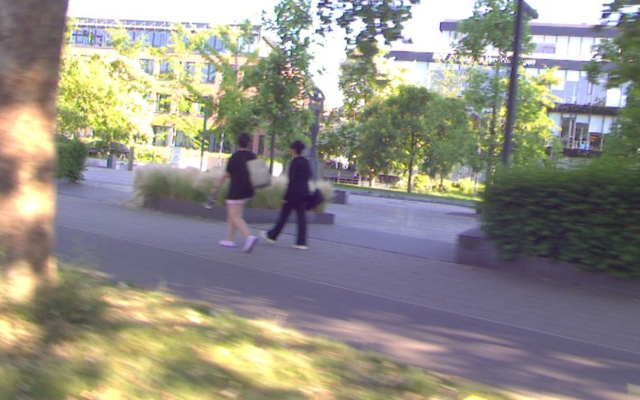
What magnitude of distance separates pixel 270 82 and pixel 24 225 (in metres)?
15.0

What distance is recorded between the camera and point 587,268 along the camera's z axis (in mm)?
8156

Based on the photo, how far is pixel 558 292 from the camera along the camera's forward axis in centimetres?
781

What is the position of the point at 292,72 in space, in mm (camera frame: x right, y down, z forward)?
(-814, -3856, 19973)

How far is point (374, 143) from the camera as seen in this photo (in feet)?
104

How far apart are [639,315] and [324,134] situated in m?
32.1

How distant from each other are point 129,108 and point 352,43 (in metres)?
35.9

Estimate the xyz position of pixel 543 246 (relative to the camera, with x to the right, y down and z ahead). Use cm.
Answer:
(308, 62, 842)

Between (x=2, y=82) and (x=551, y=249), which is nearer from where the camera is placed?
(x=2, y=82)

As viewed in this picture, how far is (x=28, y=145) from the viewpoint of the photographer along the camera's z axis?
14.8 ft

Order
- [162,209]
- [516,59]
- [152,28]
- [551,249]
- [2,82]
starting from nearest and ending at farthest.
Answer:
[2,82] → [551,249] → [516,59] → [162,209] → [152,28]

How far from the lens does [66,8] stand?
458cm

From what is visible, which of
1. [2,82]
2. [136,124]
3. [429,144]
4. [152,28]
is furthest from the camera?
[152,28]

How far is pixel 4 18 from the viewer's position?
14.5ft

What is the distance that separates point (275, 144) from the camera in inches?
801

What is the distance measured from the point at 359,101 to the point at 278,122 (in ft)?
65.0

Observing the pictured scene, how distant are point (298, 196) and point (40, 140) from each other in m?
5.26

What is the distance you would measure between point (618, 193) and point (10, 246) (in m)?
6.84

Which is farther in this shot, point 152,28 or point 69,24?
point 152,28

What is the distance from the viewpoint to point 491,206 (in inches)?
361

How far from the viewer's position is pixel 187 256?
8365mm

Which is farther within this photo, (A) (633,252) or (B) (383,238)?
(B) (383,238)

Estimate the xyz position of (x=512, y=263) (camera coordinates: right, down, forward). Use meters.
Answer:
(2.81, 0.89, 9.01)
